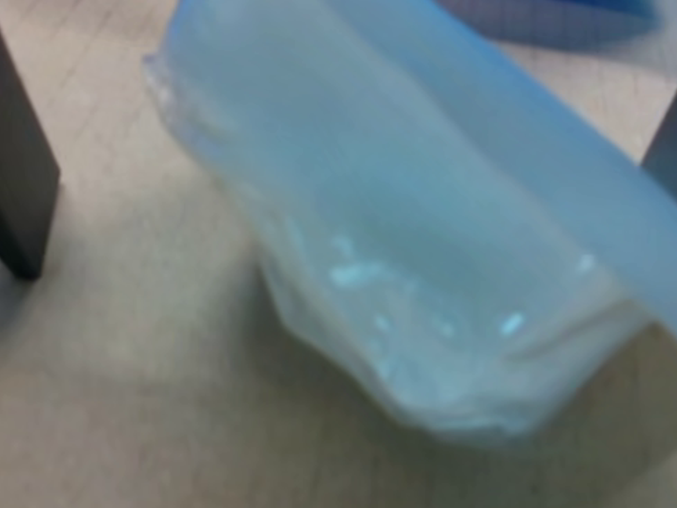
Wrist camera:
Input: hey which is further back, point (64, 67) or point (467, 313)
Reply in plain English.
Output: Point (64, 67) is further.
Input: For this image, is the camera closer to the cotton packet at (421, 262) or not, when compared with point (129, 107)? Write 1 for yes and 0 for no.
Output: 1
Input: Point (136, 489) or point (223, 278): which one is nearer the camera? Reply in plain English.
Output: The closer one is point (136, 489).
Input: Estimate the camera's range to point (407, 371). Reply in plain English.
Output: About 106 millimeters from the camera.
Input: how far between point (467, 313) and the cotton packet at (421, 262)
Reply in plain English.
Output: 9 millimeters
Input: Say how far point (407, 371) is from point (64, 67). Reply in plain English.
Output: About 79 millimeters.
